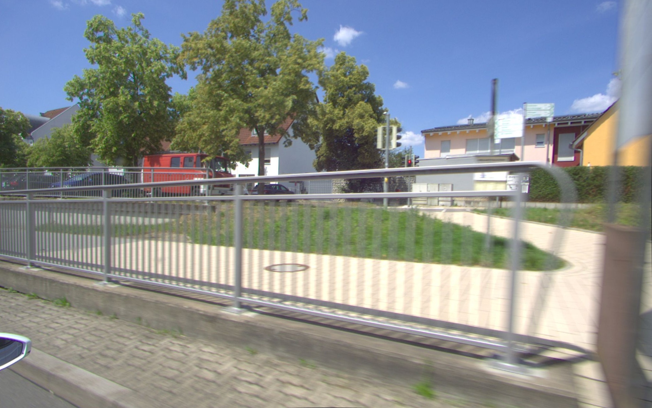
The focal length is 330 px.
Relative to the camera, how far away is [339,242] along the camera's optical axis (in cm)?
760

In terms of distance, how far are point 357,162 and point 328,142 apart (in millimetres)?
2262

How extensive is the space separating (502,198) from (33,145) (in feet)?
218

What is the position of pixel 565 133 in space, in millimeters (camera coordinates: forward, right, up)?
(25817, 18493, 5694)

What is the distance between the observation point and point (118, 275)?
5.14m

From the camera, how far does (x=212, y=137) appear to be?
45.1 feet

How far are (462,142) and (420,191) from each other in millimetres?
9861

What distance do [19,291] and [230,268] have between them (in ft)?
11.9

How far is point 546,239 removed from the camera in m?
7.50

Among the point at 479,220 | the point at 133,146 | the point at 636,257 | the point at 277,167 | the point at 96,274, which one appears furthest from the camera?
the point at 277,167

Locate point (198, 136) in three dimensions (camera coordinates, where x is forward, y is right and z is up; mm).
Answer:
(14229, -5449, 3005)

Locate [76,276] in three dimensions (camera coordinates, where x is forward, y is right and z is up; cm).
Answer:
(515, -386, -98)

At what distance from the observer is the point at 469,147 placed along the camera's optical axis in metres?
29.6

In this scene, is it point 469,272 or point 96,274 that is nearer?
point 96,274

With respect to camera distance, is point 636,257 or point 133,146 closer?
point 636,257

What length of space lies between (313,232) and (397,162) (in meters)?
24.4

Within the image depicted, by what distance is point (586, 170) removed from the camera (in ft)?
59.8

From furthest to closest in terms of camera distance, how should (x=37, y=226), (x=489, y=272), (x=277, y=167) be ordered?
(x=277, y=167) → (x=37, y=226) → (x=489, y=272)

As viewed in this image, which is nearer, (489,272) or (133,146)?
(489,272)

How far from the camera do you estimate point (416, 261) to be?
6.04 meters

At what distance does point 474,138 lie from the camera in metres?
29.2

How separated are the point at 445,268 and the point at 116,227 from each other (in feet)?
16.3

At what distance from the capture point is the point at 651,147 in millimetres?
1560
